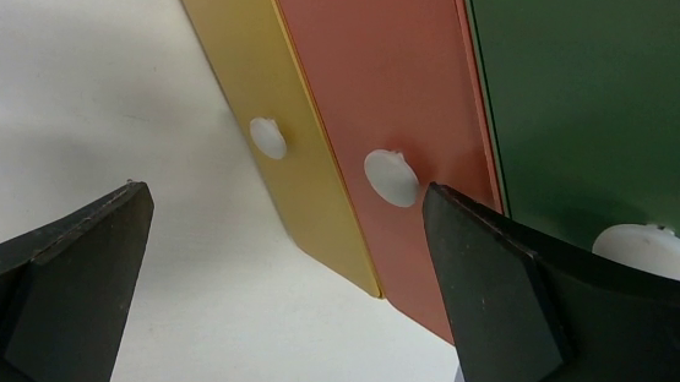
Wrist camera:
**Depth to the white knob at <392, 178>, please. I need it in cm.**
15.3 centimeters.

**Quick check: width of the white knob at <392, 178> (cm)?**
2.1 centimeters.

